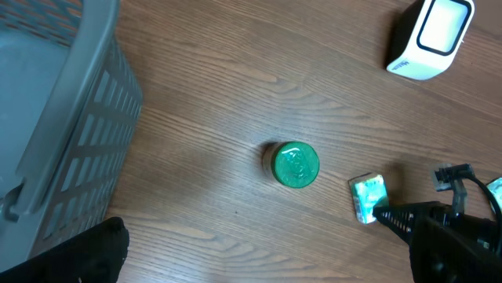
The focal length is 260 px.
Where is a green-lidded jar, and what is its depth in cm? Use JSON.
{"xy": [290, 157], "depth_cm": 35.0}
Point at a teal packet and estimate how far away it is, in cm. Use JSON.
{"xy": [366, 185], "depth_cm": 42.9}
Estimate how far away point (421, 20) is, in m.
0.404
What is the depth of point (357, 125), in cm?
46.2
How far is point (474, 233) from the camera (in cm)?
32.8
